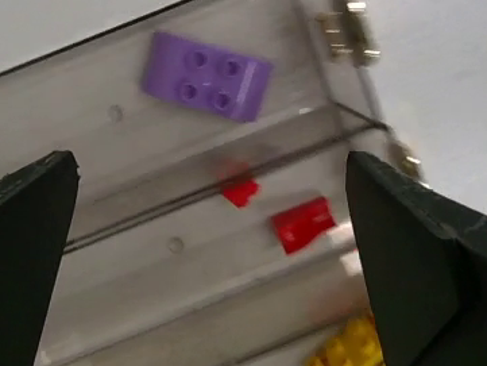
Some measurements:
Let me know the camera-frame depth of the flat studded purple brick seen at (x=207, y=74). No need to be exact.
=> 25 centimetres
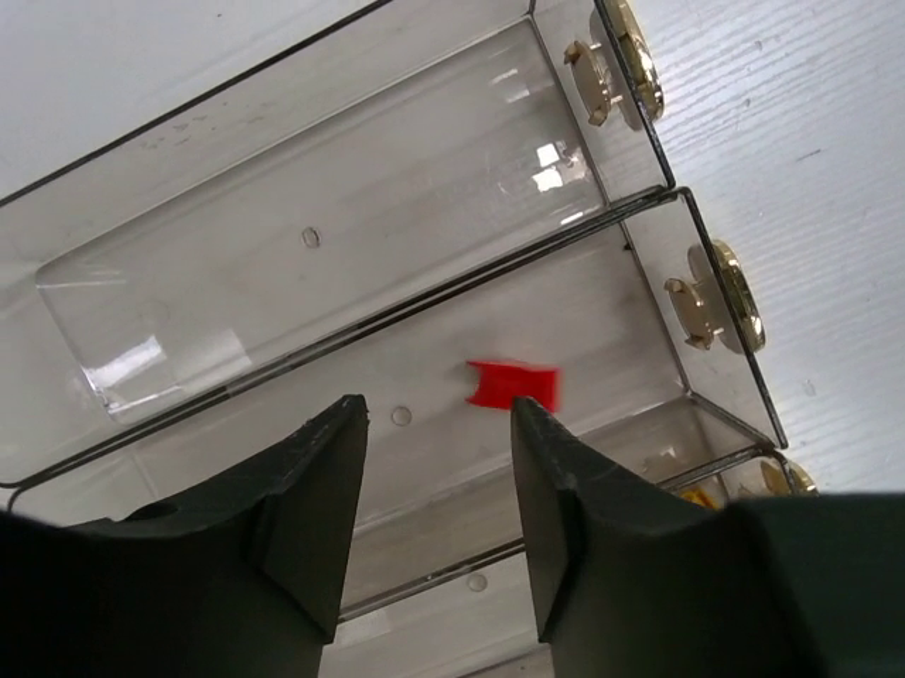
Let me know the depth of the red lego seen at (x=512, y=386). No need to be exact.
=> 22 centimetres
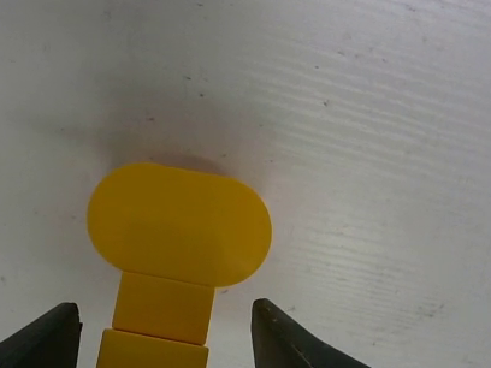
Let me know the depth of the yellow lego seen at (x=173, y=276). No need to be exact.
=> 16 centimetres
